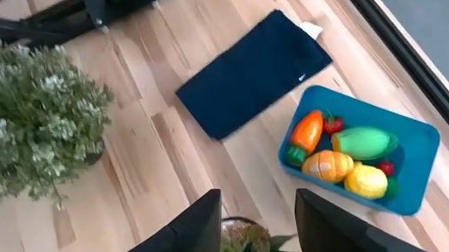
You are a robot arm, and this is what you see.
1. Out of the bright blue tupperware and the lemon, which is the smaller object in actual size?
lemon
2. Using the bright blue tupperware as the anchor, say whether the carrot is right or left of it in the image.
left
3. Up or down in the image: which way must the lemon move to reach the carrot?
up
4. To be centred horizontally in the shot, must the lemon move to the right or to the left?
left
